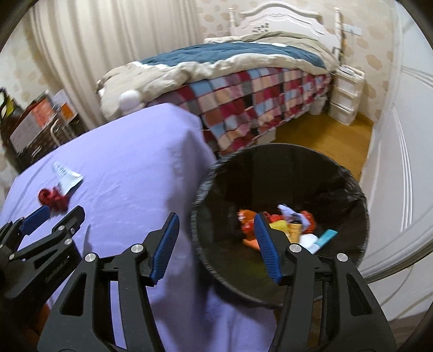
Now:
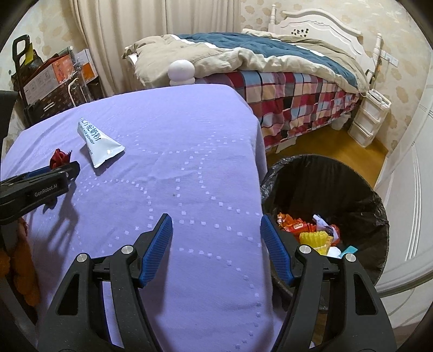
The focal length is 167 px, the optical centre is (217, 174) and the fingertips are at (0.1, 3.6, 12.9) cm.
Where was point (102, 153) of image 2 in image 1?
[67, 184]
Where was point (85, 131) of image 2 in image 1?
[56, 170]
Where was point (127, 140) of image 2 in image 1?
[85, 171]
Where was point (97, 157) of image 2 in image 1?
[64, 188]
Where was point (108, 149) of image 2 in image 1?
[71, 181]
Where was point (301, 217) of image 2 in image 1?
[267, 210]
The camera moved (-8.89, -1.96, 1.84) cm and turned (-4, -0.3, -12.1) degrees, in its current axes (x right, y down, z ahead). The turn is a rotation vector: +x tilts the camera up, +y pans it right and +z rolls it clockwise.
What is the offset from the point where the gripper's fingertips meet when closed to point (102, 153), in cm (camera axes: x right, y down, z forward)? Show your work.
In image 1: (67, 184)
Lens distortion: too large to triangulate
Estimated depth: about 15.9 cm
Right of the camera: about -13.3 cm
Down from the camera: about -2.5 cm
Offset = (right, down, depth) - fingertips = (-13.3, -2.5, 15.9) - (0.1, 3.6, 12.9) = (-13.4, -6.1, 3.0) cm
Would the fingertips close on that exact spot? no
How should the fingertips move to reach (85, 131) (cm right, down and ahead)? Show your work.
In image 1: (56, 170)
Lens distortion: too large to triangulate
Estimated depth: about 15.9 cm
Right of the camera: about -16.8 cm
Down from the camera: about -5.6 cm
Offset = (right, down, depth) - fingertips = (-16.8, -5.6, 15.9) - (0.1, 3.6, 12.9) = (-16.9, -9.2, 3.0) cm
Would the fingertips close on that exact spot? no
